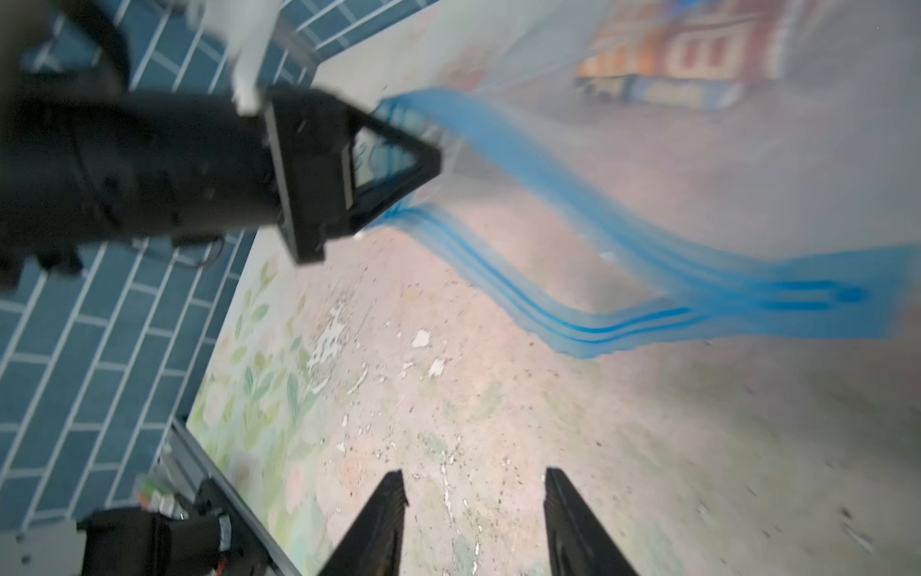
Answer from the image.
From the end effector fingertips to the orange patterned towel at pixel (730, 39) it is thirty-four centimetres.
